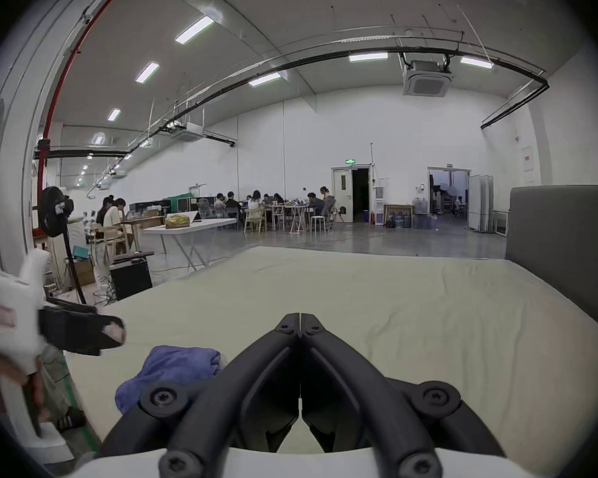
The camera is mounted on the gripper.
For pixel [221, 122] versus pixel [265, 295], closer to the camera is pixel [265, 295].
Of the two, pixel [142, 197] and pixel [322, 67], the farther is pixel [142, 197].
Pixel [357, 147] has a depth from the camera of 6.65 meters.
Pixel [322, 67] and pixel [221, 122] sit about 6.11 meters from each other.
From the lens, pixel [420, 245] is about 3.72 meters away.
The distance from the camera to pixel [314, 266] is 1.10 meters.
